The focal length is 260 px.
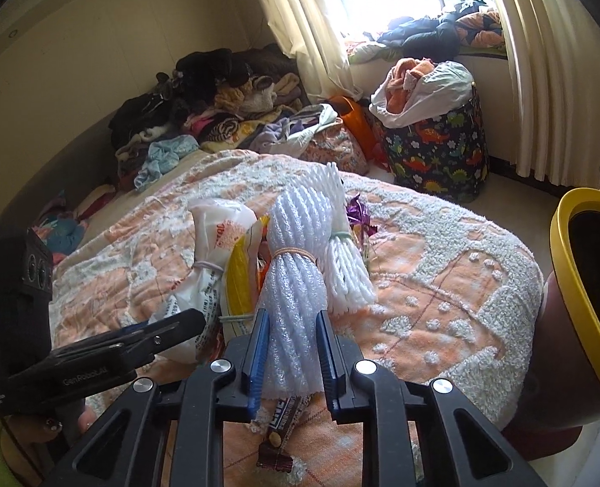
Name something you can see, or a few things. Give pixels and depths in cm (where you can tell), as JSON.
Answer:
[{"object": "brown candy bar wrapper", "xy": [282, 431], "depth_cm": 11.9}, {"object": "banded white foam-net roll", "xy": [294, 273]}, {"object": "dinosaur-print hamper", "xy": [440, 152], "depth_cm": 88.9}, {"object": "yellow-rimmed bin", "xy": [586, 298]}]

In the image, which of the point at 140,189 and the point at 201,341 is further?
the point at 140,189

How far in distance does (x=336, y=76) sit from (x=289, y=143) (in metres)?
0.667

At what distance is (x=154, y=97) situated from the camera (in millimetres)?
1373

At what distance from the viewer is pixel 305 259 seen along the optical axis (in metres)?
0.148

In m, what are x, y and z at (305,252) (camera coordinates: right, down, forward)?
(0.003, 0.005, 0.152)

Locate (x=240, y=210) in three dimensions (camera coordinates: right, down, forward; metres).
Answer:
(-0.054, -0.030, 0.228)

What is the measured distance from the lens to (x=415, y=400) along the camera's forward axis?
6.3 cm

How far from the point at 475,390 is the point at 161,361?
0.894 feet

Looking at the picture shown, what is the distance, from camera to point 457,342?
0.151 m

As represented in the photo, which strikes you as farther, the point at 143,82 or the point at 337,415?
the point at 143,82

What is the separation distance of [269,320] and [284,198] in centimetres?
8.9

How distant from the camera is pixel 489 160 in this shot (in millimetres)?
1021

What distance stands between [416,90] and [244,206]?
950 mm

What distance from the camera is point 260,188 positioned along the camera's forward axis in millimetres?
424

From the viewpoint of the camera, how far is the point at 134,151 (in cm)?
126.9

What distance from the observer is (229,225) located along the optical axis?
0.215 m
